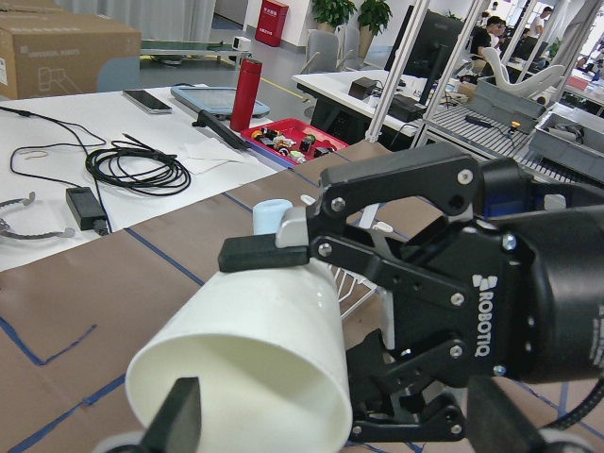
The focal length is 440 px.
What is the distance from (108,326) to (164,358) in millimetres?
441

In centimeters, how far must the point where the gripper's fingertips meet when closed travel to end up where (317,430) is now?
3.1

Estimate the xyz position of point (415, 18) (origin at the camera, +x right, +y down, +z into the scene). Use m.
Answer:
(0.251, -0.474, 0.987)

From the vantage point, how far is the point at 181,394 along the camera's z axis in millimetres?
130

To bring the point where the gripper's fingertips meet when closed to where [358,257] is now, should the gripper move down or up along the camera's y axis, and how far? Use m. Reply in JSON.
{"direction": "up", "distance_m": 0.045}

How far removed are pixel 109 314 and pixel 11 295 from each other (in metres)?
0.12

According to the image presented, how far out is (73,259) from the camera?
642 mm

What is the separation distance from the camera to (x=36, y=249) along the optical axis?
2.431 feet

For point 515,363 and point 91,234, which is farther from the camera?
point 91,234

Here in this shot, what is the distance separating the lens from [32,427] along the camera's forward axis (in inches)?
17.55

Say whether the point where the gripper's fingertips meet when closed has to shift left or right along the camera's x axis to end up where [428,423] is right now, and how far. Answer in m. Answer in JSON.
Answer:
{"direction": "right", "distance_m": 0.047}

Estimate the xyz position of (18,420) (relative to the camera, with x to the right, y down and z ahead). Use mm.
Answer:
(-294, 197, 447)

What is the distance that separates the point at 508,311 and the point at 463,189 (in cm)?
6.0

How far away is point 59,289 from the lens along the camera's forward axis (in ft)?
1.95

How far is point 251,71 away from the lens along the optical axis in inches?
49.32

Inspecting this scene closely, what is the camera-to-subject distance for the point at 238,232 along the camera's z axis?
2.625 feet

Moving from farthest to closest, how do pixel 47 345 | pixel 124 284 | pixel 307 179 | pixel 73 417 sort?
pixel 307 179 → pixel 124 284 → pixel 47 345 → pixel 73 417

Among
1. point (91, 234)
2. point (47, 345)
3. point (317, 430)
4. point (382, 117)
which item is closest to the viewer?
point (317, 430)

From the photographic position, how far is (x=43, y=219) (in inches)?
31.62

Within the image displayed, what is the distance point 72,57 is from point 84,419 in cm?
156.0

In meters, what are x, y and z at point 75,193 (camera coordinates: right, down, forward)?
(-0.451, -0.068, 0.860)

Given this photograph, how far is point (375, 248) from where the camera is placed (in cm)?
20.0

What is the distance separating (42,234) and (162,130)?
527 mm

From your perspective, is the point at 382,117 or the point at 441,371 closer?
the point at 441,371

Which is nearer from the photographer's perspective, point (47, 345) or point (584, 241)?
point (584, 241)

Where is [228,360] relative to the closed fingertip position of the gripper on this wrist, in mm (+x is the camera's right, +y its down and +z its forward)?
(-46, 2, 35)

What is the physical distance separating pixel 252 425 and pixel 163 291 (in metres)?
0.49
